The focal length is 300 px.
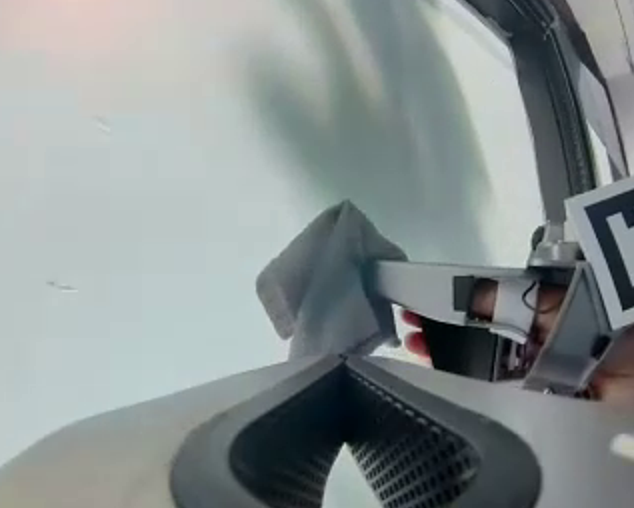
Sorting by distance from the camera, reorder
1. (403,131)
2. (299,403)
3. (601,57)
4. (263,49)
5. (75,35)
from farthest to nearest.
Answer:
1. (601,57)
2. (403,131)
3. (263,49)
4. (75,35)
5. (299,403)

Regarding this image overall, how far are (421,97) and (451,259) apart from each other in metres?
0.18

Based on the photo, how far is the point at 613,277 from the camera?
10.3 cm

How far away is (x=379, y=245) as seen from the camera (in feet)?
0.68

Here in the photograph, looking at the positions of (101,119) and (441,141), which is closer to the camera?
(101,119)

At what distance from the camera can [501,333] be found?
14.8cm

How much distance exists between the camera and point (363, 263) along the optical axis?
7.87 inches

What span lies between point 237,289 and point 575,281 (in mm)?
178

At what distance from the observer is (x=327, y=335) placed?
0.18 metres

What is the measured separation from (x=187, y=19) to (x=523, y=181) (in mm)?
508

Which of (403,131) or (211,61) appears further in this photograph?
(403,131)

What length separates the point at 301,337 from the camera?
0.18 meters

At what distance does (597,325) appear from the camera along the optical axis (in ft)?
0.36

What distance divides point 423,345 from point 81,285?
0.21 m

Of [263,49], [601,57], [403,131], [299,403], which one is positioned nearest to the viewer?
[299,403]

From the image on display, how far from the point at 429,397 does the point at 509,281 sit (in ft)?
0.32

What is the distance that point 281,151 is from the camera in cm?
19.5

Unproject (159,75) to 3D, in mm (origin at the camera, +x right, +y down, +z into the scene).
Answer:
(-97, -104, 150)

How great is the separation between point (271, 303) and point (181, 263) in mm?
57

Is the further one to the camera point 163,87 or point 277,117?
point 277,117

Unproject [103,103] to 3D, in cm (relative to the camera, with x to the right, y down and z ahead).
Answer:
(-12.0, -7.9, 13.5)

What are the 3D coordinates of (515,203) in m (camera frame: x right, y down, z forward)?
(0.298, -0.070, 0.397)

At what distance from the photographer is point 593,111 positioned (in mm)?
1254
